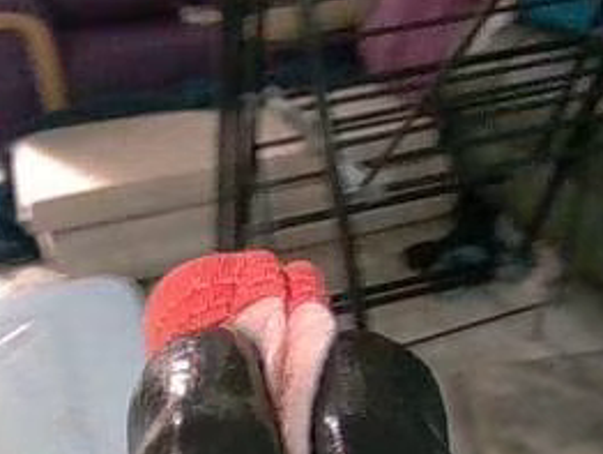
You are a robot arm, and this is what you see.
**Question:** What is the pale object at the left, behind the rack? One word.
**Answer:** box

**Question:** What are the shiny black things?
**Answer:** gripper fingers

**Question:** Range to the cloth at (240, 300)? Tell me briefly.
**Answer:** Its depth is about 4.0 inches.

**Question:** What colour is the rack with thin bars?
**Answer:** The rack is black.

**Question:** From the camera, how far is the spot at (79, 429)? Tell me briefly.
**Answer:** That's 13.0 inches.

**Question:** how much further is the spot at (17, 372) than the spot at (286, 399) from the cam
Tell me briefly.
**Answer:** Roughly 11.1 inches farther from the camera.

